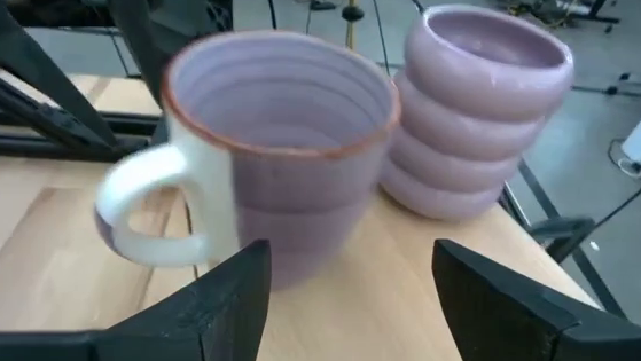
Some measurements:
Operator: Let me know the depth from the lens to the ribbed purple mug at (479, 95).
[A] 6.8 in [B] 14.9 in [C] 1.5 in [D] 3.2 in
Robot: A
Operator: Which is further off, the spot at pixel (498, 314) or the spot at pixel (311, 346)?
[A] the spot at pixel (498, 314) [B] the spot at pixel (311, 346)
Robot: B
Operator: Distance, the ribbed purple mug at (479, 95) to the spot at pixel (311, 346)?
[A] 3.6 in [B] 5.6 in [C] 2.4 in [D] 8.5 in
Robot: B
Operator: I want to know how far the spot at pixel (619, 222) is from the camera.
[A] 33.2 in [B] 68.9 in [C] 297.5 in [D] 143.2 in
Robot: B
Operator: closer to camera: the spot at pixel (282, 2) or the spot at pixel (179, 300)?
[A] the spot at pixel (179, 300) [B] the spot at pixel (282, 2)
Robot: A
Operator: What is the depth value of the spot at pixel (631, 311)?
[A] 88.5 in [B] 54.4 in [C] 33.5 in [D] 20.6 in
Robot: B
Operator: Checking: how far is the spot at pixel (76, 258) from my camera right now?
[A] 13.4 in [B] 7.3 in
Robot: A
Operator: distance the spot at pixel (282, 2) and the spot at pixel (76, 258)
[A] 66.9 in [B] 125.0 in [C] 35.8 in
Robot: B
